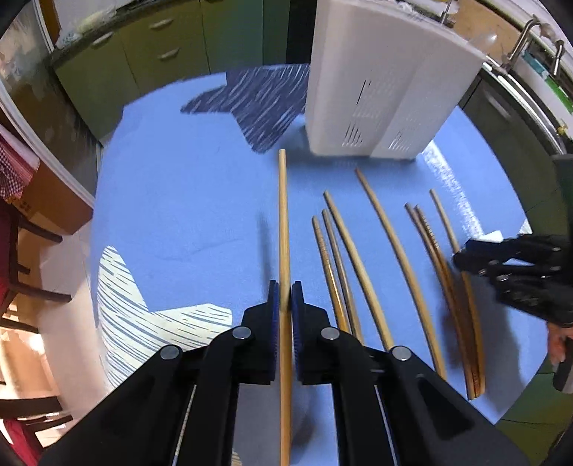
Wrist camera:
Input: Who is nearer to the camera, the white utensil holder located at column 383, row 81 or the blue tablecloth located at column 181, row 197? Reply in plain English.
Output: That would be the white utensil holder.
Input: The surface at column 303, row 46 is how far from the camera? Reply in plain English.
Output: It's roughly 0.947 m from the lens.
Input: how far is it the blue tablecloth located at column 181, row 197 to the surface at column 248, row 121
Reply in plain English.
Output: Best guess: 0.118 m.
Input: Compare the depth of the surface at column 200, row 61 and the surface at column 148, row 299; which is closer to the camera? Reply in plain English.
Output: The surface at column 148, row 299, I think.
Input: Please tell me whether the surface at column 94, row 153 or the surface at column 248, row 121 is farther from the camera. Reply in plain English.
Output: the surface at column 94, row 153
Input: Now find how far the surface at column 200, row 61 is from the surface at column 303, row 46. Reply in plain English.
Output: I'd say 0.657 m.
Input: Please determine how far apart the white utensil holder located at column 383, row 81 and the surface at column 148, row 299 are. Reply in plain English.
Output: Looks like 0.257 m.
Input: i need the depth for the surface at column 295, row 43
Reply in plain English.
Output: 0.976 m or so.
